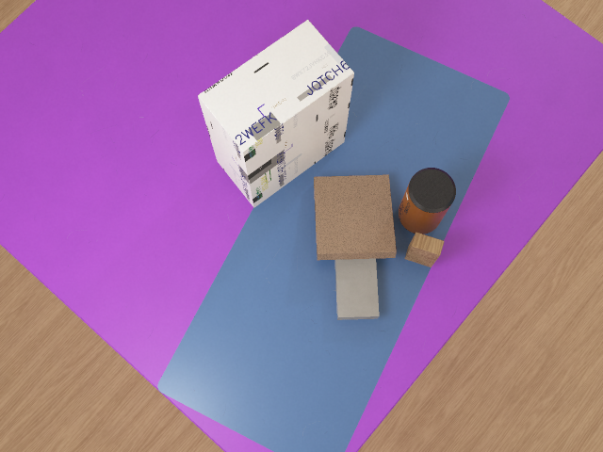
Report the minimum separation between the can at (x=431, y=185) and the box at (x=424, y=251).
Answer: roughly 2.0 cm
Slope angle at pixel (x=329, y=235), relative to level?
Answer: roughly 13 deg
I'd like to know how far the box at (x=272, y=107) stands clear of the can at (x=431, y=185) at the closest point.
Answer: roughly 13.1 cm
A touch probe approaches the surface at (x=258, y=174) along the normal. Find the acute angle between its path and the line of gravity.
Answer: roughly 90 deg
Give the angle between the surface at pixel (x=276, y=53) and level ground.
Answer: roughly 0 deg
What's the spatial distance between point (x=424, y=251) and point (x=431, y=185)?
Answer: roughly 9.7 cm
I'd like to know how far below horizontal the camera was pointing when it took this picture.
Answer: roughly 74 deg
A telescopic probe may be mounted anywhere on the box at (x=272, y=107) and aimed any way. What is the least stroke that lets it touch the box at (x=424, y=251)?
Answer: roughly 19.0 cm
